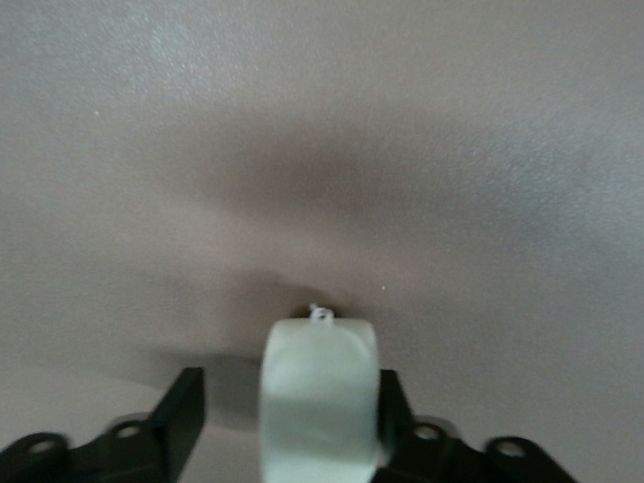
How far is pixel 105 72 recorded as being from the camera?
13.3 centimetres

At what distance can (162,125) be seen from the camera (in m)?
0.139

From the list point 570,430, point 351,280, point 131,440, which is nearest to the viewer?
point 131,440

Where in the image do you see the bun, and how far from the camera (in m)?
(318, 406), 0.130 m

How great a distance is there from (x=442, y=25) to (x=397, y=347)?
11.1cm

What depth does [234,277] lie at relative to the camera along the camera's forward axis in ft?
0.506

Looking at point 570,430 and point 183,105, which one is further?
point 570,430

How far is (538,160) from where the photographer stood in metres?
0.148

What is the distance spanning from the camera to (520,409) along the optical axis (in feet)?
0.579

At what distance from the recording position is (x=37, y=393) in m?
0.163

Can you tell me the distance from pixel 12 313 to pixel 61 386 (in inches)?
1.30

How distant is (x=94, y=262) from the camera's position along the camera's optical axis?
0.150 m

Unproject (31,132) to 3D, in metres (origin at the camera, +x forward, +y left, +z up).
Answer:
(0.137, 0.093, 0.035)

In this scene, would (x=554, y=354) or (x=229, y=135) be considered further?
(x=554, y=354)

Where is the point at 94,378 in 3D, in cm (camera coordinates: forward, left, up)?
(16.3, 8.6, -5.2)

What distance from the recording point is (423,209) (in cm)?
15.1

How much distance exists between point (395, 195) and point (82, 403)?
0.464 ft

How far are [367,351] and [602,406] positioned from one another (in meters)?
0.115
